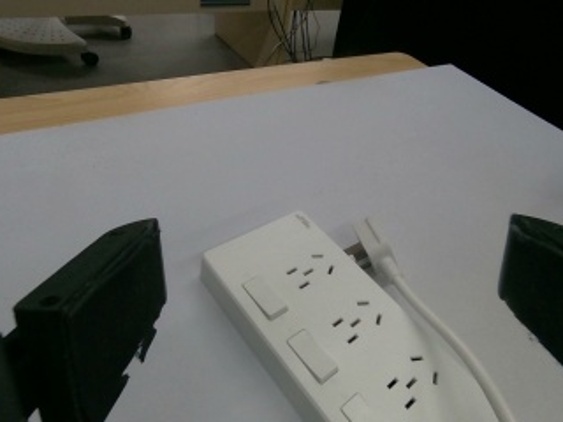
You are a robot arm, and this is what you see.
How much farther into the scene does the point at (268, 37) lie than the strip at (324, 324)?
Answer: Approx. 1564 mm.
distance from camera to the point at (319, 27)?
Answer: Approx. 1864 mm.
Which one's nearer, the point at (407, 333) or the point at (164, 88)?
Answer: The point at (407, 333).
Quick one: depth of the point at (403, 203)?
Answer: Approx. 355 mm.
Camera-to-point at (292, 16) range?
Answer: Approx. 1717 mm.
